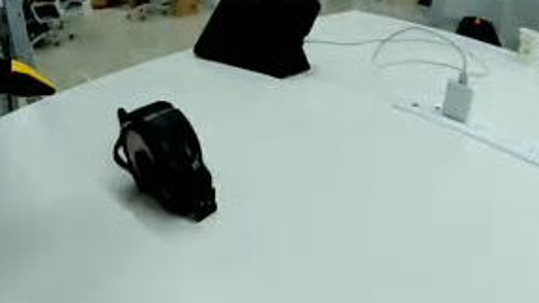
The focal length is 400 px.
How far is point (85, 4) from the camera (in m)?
5.005
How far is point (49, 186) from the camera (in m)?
0.405
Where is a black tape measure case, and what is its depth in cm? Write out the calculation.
Pixel: (158, 150)
Edges: (141, 107), (179, 213)
Size in pixels = √((179 - 141)² + (213 - 107)²) = 113 px
True size ≈ 9.9 cm
Distance from the camera = focal length × true size / size in pixels = 400 × 9.9 / 113 = 35.0 cm
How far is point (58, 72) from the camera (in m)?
2.905
